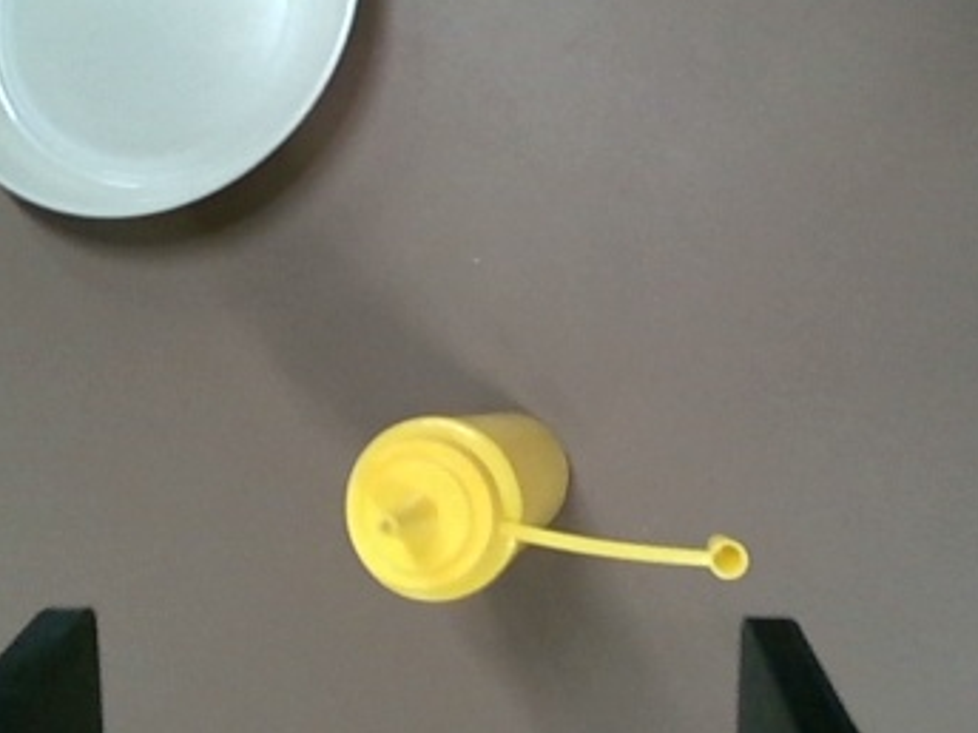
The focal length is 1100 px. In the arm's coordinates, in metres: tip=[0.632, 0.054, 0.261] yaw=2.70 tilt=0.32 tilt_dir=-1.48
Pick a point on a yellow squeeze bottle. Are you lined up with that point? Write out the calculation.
Yellow squeeze bottle: at (447, 492)
Going straight down, the gripper lands at: (537, 547)
Gap right in the image ≈ -0.021 m
Gap up in the image ≈ 0.014 m
Image right, in the arm's axes = (cos(yaw), sin(yaw)) = (cos(2.70), sin(2.70)) = (-0.904, 0.427)
Image up, in the arm's axes = (-sin(yaw), cos(yaw)) = (-0.427, -0.904)
Move = gap right × image right + gap up × image up = -0.021 × (-0.904, 0.427) + 0.014 × (-0.427, -0.904) = (0.013, -0.022) m
Goal = tip + move = (0.632, 0.054) + (0.013, -0.022) = (0.645, 0.032) m
Distance to move = √(0.013² + (-0.022)²) = 0.026 m
Lined up (within 0.02 m)? 0.026 ≥ 0.02, so no
